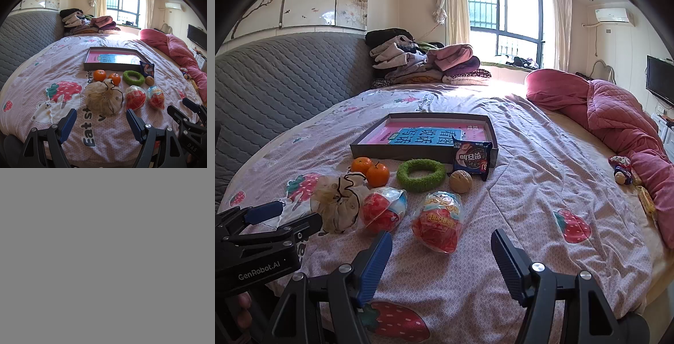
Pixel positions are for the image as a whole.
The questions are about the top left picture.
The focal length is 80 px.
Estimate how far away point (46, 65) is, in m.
0.32
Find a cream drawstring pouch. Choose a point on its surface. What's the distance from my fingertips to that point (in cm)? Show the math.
Where the fingertips would meet: pixel (101, 109), depth ≈ 13.1 cm
Cream drawstring pouch: pixel (103, 99), depth ≈ 17.1 cm
Forward = object depth − fingertip depth = 17.1 − 13.1 = 4.0 cm
Right of the fingertips ≈ 0.3 cm
Down from the fingertips ≈ -1.1 cm
Straight-line distance = √(forward² + right² + down²) = √(4.0² + 0.3² + (-1.1)²) = 4.2 cm
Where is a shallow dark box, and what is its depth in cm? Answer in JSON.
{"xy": [110, 67], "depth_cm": 29.3}
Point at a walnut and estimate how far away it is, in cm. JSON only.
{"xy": [149, 80], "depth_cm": 23.5}
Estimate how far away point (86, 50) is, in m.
0.46
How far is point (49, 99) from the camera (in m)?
0.19
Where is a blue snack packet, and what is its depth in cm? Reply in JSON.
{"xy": [147, 69], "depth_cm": 26.6}
